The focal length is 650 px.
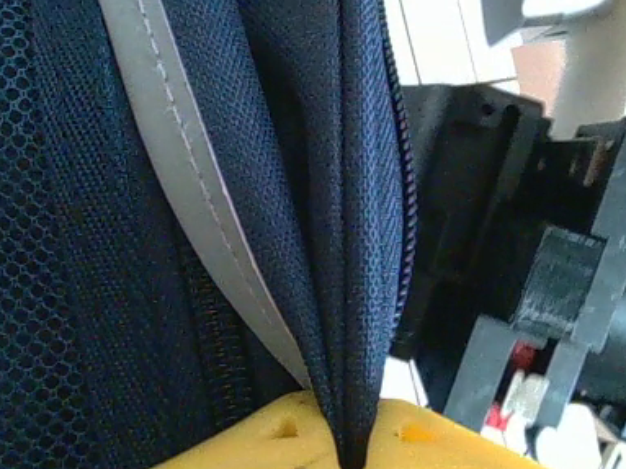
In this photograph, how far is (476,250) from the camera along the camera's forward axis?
13.9 cm

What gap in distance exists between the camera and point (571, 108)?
0.494ft

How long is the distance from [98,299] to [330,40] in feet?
0.22

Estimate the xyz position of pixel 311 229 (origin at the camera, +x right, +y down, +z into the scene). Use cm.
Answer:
(0.0, -0.1, 9.3)

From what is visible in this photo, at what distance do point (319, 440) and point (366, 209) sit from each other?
30 mm

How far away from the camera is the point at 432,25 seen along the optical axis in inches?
19.46

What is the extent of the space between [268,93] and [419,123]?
50mm

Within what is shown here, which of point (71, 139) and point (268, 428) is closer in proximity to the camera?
point (268, 428)

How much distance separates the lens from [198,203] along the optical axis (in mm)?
100

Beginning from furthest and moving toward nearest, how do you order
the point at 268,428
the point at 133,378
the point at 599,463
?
the point at 599,463 → the point at 133,378 → the point at 268,428

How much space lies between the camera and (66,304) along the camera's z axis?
12.7 cm

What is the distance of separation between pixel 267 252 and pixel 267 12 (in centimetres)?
4.0

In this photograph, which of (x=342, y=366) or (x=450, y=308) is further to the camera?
(x=450, y=308)

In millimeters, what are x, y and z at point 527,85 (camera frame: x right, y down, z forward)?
(216, -150, 636)

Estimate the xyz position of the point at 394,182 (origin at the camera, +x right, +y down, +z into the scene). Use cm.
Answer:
(1.2, -0.7, 9.1)

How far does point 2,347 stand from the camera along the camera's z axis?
0.408ft

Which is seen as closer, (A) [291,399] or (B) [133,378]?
(A) [291,399]

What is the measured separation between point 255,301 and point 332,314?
0.01m

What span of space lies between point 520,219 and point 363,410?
5.9cm

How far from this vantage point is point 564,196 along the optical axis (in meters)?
0.12

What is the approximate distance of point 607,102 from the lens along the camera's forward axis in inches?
5.50

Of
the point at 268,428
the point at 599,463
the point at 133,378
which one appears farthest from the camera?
the point at 599,463

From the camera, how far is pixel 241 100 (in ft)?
0.32
